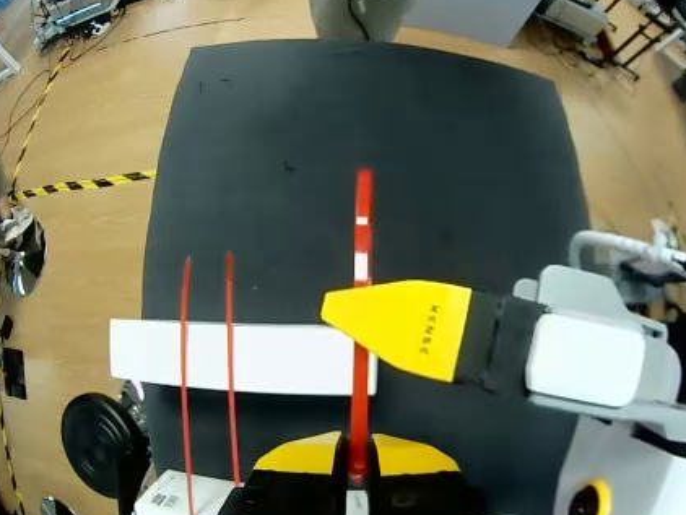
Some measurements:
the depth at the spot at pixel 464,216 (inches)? 18.0
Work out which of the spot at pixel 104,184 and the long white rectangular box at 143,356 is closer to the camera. long white rectangular box at 143,356
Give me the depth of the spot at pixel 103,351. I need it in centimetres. 109.1
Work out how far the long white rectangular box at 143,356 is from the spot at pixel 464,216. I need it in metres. 0.431
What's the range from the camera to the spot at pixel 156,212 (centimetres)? 42.8
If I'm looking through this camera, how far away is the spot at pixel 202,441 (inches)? 14.9
